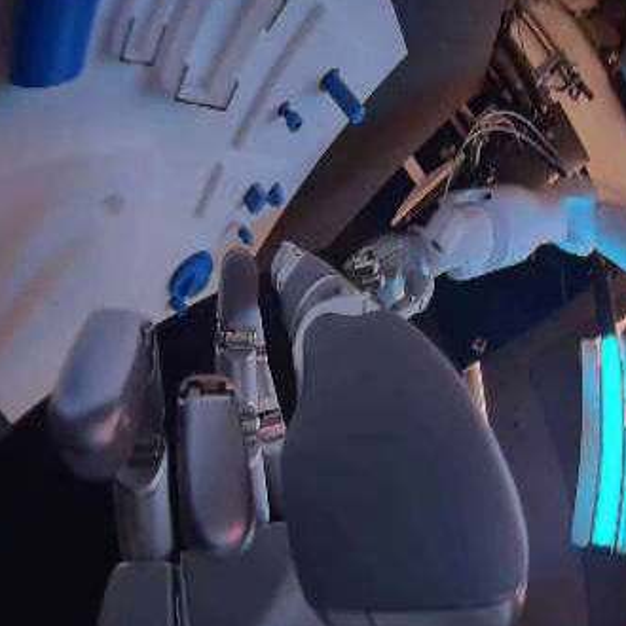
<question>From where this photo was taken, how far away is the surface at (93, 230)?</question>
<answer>5.3 in</answer>
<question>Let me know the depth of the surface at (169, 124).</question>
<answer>5.3 in</answer>
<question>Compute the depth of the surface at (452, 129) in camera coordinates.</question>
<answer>52.1 in</answer>
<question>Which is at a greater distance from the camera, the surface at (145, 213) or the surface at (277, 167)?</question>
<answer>the surface at (277, 167)</answer>
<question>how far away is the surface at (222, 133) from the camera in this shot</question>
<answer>7.0 in</answer>
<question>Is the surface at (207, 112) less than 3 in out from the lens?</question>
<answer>nope</answer>
